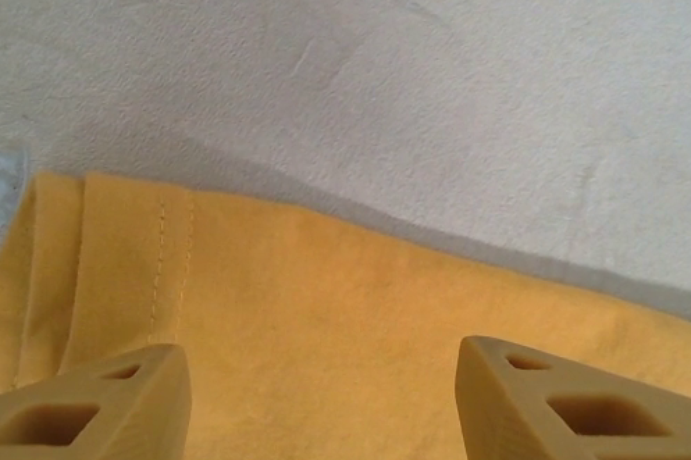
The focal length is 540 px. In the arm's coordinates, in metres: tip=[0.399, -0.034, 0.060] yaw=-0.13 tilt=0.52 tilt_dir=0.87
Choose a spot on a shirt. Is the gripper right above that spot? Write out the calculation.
Shirt: pixel (294, 293)
Where the gripper would land: (271, 304)
Gap right in the image ~ 0.005 m
Gap up in the image ~ 0.002 m
Image right, in the arm's axes = (cos(yaw), sin(yaw)) = (cos(-0.13), sin(-0.13)) = (0.992, -0.130)
Image up, in the arm's axes = (-sin(yaw), cos(yaw)) = (0.130, 0.992)
Move = gap right * image right + gap up * image up = 0.005 * (0.992, -0.130) + 0.002 * (0.130, 0.992) = (0.005, 0.001) m
New position = tip + move = (0.399, -0.034) + (0.005, 0.001) = (0.404, -0.033) m
Distance to move = sqrt(0.005**2 + 0.001**2) = 0.005 m
Lined up (within 0.02 m)? 0.005 < 0.02, so yes
